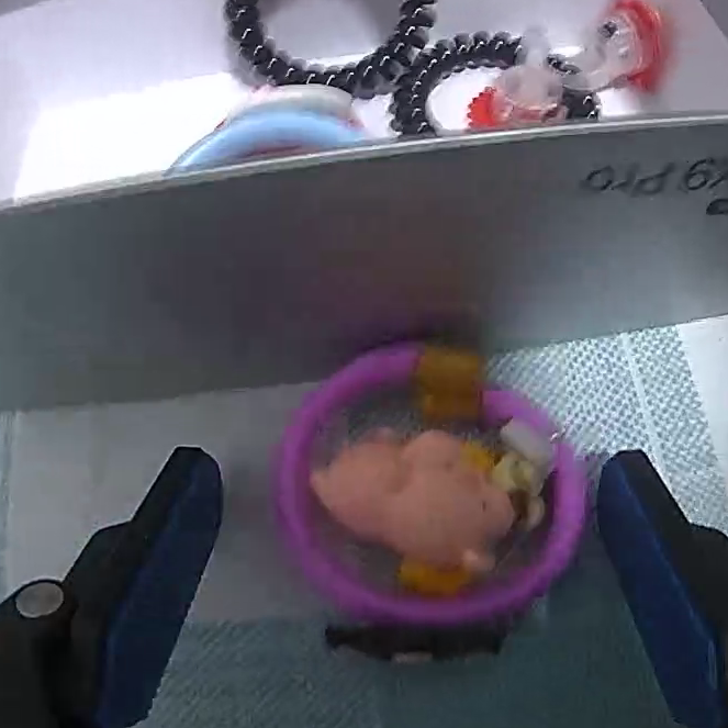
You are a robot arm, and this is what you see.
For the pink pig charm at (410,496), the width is 2 cm.
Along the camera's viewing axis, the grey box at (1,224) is 8 cm out.
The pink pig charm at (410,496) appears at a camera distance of 10 cm.
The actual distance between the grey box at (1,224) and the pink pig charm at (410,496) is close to 7 cm.
